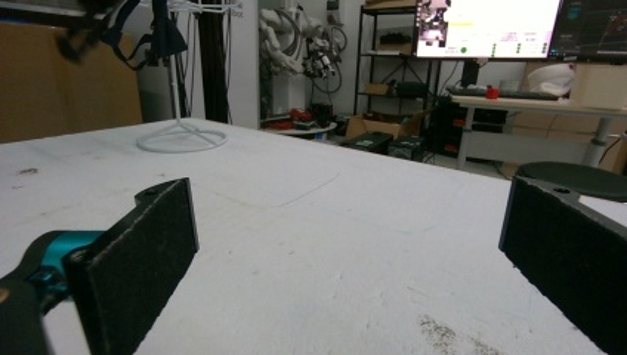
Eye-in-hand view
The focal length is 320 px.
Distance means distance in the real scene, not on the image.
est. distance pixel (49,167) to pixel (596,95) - 60.9in.
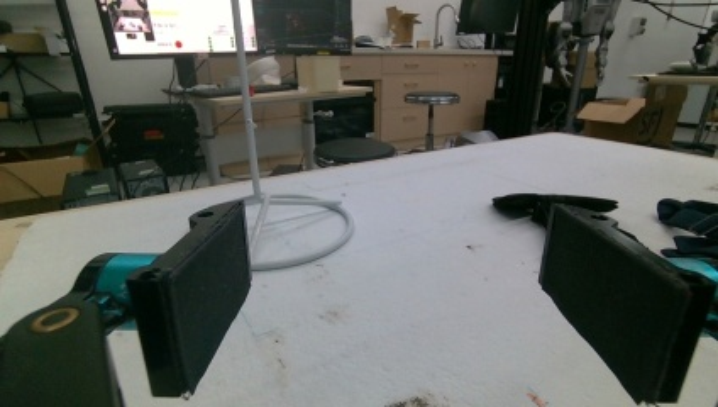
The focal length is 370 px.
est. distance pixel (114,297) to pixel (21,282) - 9.9in.
